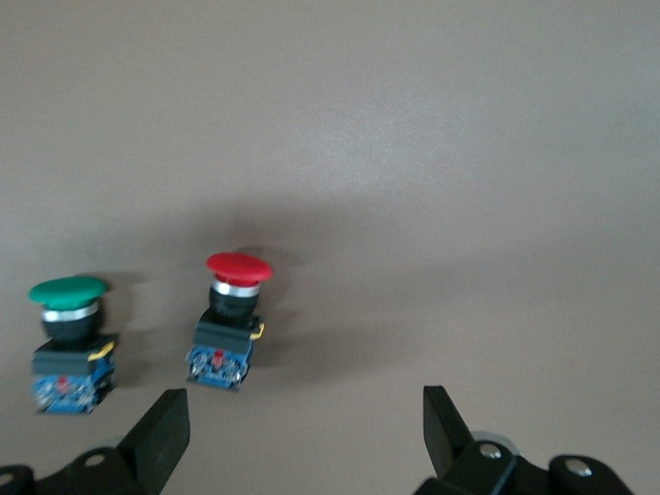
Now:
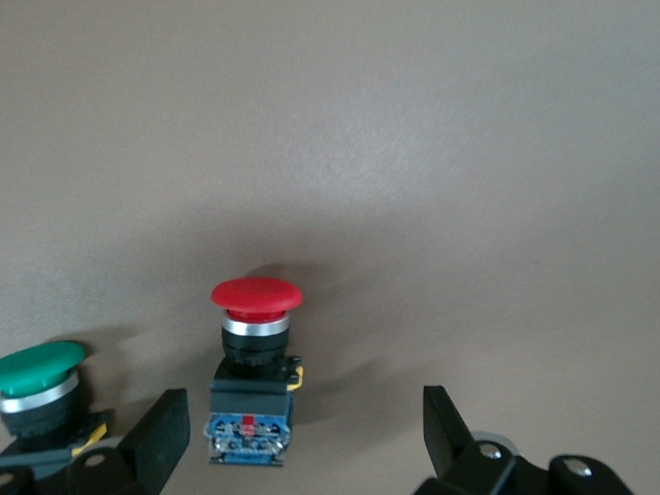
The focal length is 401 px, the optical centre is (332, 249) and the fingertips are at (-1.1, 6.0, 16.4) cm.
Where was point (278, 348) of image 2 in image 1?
[249, 306]
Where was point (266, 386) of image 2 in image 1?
[236, 332]
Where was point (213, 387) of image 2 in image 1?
[198, 327]
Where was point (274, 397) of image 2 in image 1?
[241, 341]
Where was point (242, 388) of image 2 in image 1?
[219, 331]
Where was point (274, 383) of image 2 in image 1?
[242, 331]
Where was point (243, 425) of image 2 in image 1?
[215, 357]
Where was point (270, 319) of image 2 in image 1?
[246, 285]
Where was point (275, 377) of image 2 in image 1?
[243, 327]
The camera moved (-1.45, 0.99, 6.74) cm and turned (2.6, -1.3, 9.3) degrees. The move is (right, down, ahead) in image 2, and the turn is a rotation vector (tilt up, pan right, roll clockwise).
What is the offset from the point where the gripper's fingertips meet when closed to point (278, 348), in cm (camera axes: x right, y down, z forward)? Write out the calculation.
Same point in image 1: (249, 306)
Lens distortion: small, but the parallax is too slight for a reliable depth
Depth ≈ 18.4 cm
Right of the camera = (x − centre x) × depth ÷ focal length = (278 − 332) × 18.4 ÷ 401 = -2.5 cm
Down from the camera = (y − centre y) × depth ÷ focal length = (348 − 249) × 18.4 ÷ 401 = 4.5 cm
From the fingertips = (right, down, depth) − fingertips = (-2.5, 4.5, 18.4) − (-1.1, 6.0, 16.4) = (-1.4, -1.5, 2.0) cm
Between the fingers? no
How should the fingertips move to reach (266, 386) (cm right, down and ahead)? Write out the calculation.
Same point in image 1: (236, 332)
Lens distortion: small
With the camera's turn undone = (236, 332) rotated by (-2.6, 1.3, -9.3) degrees = (261, 365)
Parallax in y = 365 − 386 = -21 px
Pixels from centre = 365 − 249 = 116 px
Depth = (focal length × move down − pixels from centre × move ahead) ÷ parallax = (401 × 0.99 − 116 × 6.74) ÷ (-21) = (396.99 − 781.84) ÷ (-21) = -384.85 ÷ (-21) = 18.3 cm
Right of the camera = (x − centre x) × depth ÷ focal length = (266 − 332) × 18.3 ÷ 401 = -3.0 cm
Down from the camera = (y − centre y) × depth ÷ focal length = (386 − 249) × 18.3 ÷ 401 = 6.3 cm
From the fingertips = (right, down, depth) − fingertips = (-3.0, 6.3, 18.3) − (-1.1, 6.0, 16.4) = (-1.9, 0.3, 1.9) cm
Between the fingers? no
